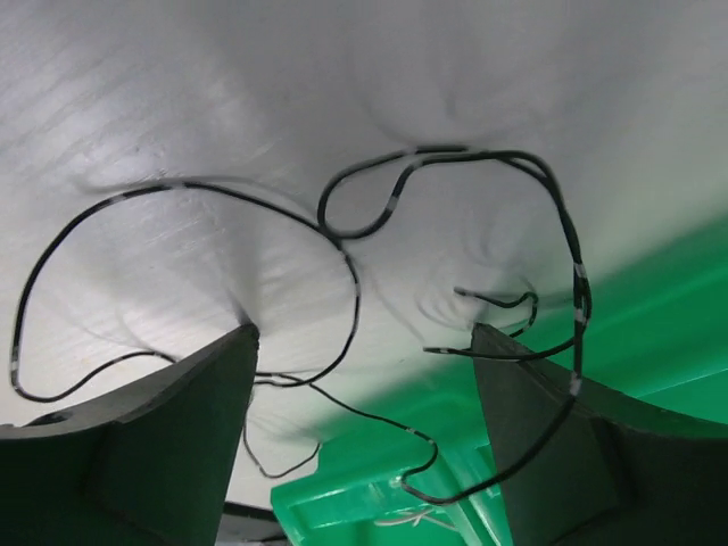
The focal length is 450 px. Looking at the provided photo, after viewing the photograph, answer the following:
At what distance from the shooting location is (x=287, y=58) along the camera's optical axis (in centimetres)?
7.4

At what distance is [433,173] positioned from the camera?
0.314 ft

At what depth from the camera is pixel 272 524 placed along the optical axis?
489mm

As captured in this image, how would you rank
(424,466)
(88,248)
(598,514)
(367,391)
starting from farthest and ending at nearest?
(367,391), (424,466), (88,248), (598,514)

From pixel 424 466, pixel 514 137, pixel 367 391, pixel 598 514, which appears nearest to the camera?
pixel 598 514

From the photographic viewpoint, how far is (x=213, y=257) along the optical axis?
11.5 centimetres

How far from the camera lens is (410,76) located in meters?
0.078

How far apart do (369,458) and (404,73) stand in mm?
160

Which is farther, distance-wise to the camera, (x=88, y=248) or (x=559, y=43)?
(x=88, y=248)

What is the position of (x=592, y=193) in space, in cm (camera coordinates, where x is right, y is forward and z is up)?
(5.2, 10.3, 2.0)

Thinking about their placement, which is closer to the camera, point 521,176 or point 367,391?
point 521,176

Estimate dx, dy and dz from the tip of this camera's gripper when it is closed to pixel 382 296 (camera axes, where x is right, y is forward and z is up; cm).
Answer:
(0.6, -1.6, 1.2)

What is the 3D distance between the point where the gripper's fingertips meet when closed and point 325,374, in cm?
3.6

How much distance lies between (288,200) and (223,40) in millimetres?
36

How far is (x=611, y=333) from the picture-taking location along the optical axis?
136 mm

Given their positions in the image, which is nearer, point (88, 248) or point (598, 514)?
point (598, 514)

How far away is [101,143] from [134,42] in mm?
24

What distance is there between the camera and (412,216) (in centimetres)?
10.6

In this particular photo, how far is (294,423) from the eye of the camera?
222mm

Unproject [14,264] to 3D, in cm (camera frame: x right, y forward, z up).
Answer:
(-9.1, 11.3, 0.4)

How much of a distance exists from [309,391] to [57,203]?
0.121 m

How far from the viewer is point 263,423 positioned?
0.219 meters

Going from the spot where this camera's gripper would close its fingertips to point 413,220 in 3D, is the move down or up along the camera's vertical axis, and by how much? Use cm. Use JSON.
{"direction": "up", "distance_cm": 3.1}

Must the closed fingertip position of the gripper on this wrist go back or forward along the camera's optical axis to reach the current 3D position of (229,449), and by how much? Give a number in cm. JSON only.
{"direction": "back", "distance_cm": 3.0}

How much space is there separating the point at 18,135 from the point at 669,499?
12.0 cm

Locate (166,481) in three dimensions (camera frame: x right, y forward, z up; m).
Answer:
(-0.038, 0.083, -0.038)

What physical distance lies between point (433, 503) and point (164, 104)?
15.9cm
